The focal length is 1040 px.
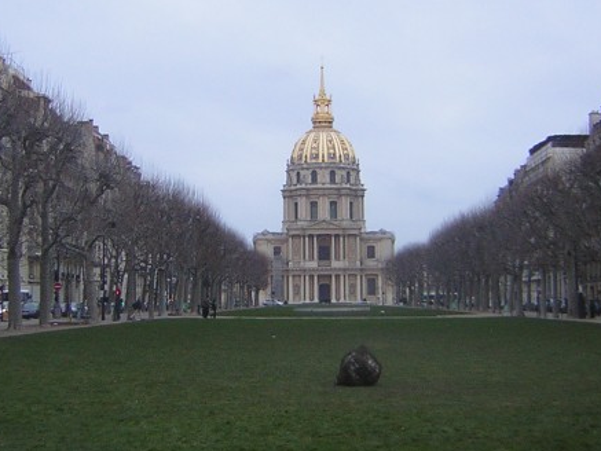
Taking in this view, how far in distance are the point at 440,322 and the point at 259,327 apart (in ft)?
43.3

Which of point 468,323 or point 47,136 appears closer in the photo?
point 47,136

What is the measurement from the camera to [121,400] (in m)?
17.8

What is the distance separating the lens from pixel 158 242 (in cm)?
7305

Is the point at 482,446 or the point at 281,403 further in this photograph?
the point at 281,403

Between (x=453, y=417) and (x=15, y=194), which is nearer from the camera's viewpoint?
(x=453, y=417)

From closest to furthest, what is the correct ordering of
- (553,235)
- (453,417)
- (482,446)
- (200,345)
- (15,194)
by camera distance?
(482,446), (453,417), (200,345), (15,194), (553,235)

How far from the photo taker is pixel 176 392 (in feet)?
63.3

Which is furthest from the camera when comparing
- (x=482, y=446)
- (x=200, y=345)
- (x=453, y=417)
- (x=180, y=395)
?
(x=200, y=345)

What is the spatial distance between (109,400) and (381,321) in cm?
4916

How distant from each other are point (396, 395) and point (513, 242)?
5811cm

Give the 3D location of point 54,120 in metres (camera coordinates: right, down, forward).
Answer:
(-11.17, -4.78, 47.50)

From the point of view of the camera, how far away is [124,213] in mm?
67005

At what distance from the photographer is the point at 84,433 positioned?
1388 cm

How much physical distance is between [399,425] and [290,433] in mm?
1718

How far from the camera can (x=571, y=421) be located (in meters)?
14.8

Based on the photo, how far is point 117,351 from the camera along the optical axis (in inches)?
1263

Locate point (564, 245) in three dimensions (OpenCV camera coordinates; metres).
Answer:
(17.47, 1.32, 68.26)

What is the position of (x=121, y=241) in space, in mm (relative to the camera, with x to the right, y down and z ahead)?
(-11547, 1021, 67600)

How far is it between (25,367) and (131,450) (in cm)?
1308

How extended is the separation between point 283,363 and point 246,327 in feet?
87.2

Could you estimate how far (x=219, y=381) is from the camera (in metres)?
21.5

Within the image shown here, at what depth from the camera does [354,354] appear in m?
20.7
